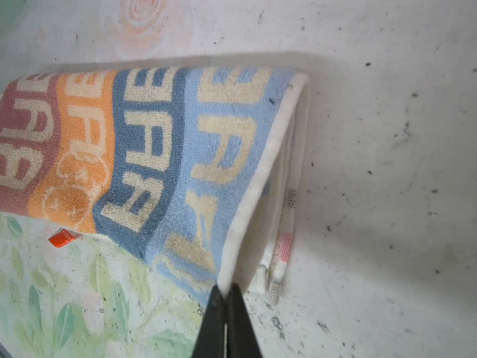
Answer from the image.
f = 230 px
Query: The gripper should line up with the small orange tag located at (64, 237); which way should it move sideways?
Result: left
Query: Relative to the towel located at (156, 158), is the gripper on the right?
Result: Yes.
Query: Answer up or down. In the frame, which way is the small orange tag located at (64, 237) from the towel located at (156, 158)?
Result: down
